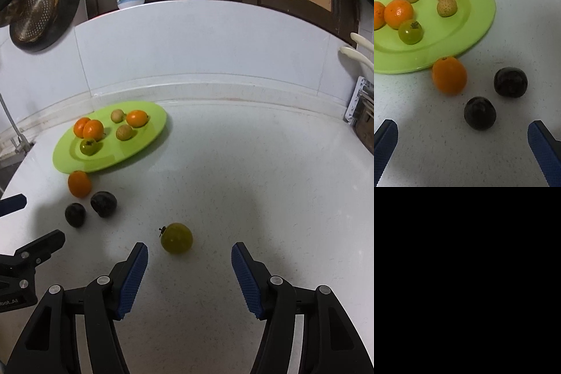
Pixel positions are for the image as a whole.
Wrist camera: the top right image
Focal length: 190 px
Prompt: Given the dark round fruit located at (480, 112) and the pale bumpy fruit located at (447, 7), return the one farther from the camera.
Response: The pale bumpy fruit.

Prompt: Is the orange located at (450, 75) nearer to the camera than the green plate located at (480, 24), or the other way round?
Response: The orange.

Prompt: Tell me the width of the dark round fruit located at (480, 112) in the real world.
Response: 0.027 meters.

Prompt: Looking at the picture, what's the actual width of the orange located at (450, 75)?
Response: 0.034 meters.

